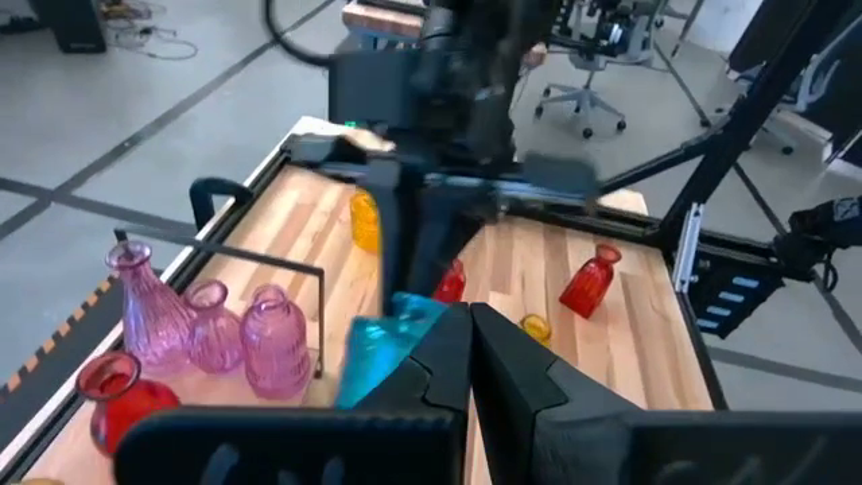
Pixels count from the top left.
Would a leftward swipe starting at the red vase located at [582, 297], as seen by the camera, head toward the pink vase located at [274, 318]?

Yes

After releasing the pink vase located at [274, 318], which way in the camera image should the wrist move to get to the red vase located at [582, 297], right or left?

Right

